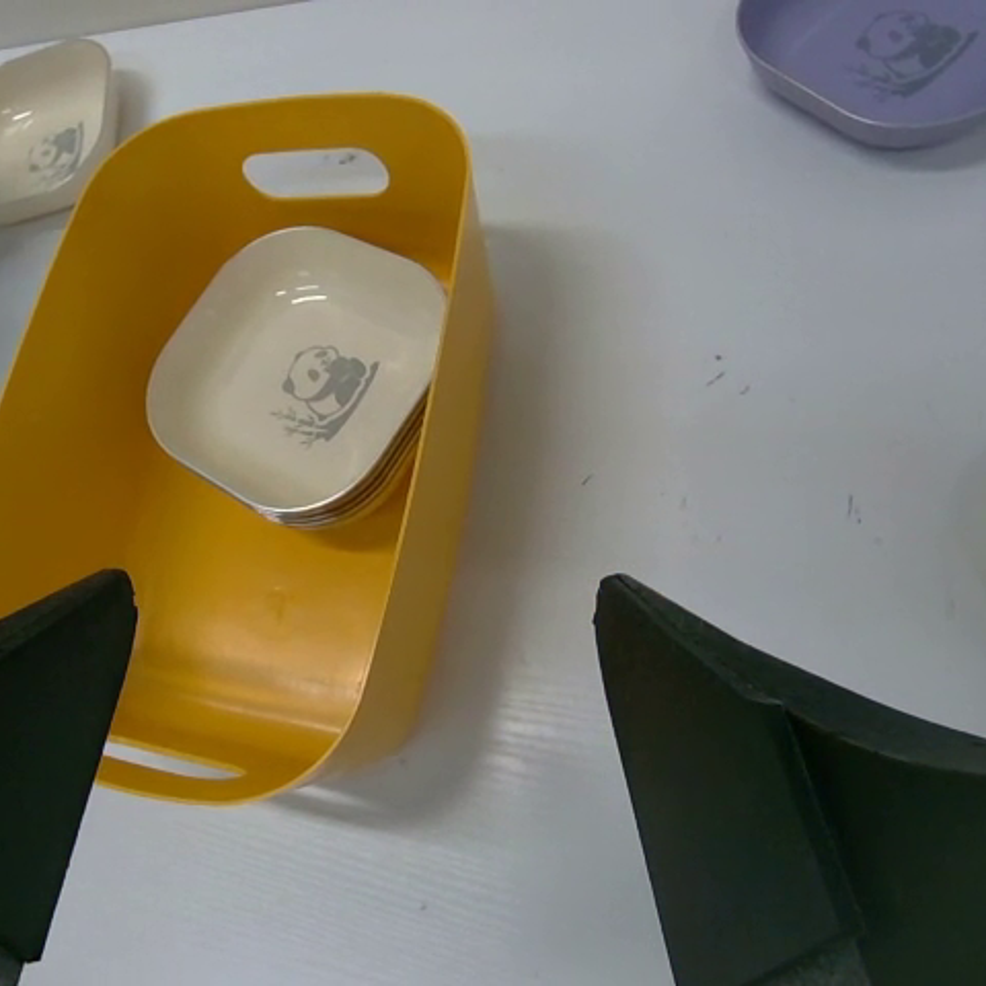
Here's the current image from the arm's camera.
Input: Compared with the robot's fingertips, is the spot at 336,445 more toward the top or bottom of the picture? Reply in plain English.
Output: The spot at 336,445 is closer to the top edge than the robot's fingertips.
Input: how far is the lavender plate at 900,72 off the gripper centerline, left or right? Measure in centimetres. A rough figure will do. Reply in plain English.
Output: My estimate is 27cm right.
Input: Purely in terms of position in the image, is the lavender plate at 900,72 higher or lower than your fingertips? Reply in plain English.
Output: In the image, the lavender plate at 900,72 appears higher than the fingertips.
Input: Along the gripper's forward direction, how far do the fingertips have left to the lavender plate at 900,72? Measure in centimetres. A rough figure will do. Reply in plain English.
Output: Still 35cm.
